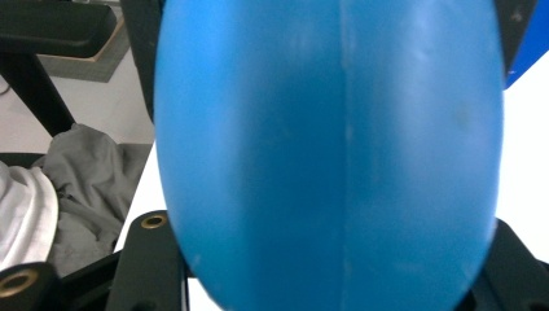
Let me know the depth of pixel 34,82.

395 millimetres.

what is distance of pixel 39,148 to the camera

1021 millimetres.

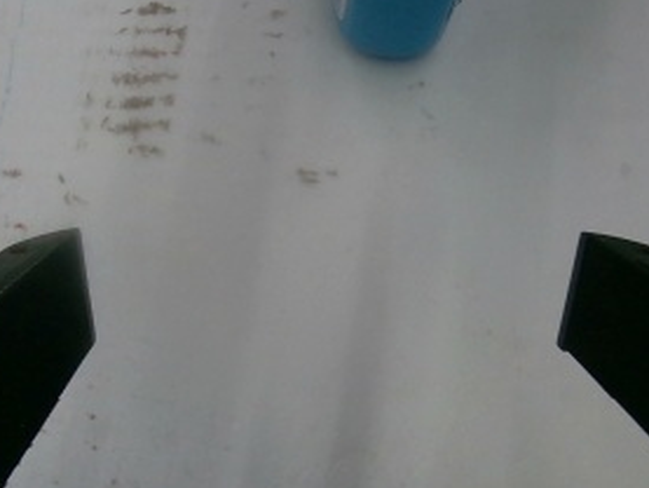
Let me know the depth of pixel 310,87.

214 millimetres.

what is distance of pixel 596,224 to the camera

206 millimetres.

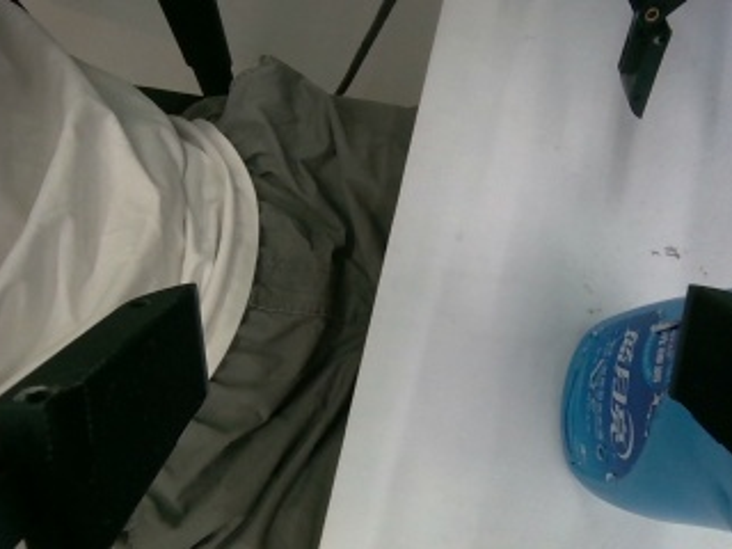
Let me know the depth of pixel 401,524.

259 millimetres.

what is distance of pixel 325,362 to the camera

398 millimetres.

